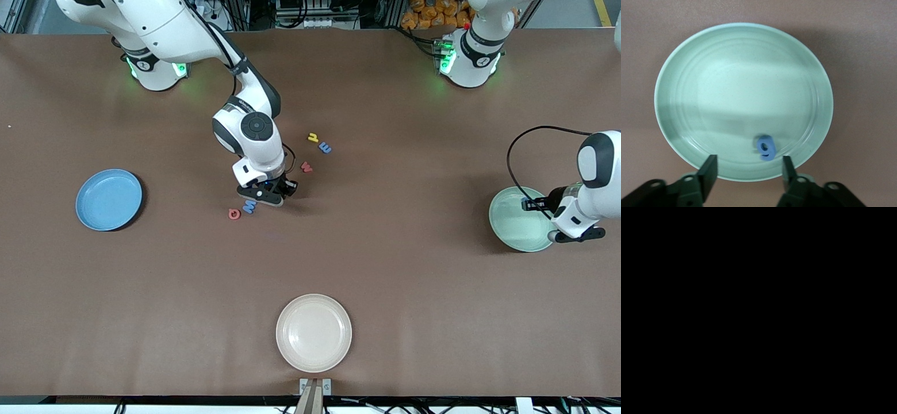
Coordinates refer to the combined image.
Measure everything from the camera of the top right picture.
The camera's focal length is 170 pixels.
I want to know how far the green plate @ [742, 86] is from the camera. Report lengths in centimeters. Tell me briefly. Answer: About 19.5 centimetres.
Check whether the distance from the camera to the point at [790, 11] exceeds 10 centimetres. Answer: Yes
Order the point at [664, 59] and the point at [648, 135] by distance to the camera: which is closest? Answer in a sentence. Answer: The point at [664, 59] is in front.
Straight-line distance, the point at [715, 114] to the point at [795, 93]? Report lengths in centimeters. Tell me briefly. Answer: Just about 10.2 centimetres.
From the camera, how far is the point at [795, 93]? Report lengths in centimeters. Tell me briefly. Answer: 19.8 centimetres.
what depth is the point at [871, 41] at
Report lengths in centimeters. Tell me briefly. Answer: Approximately 18.1 centimetres.
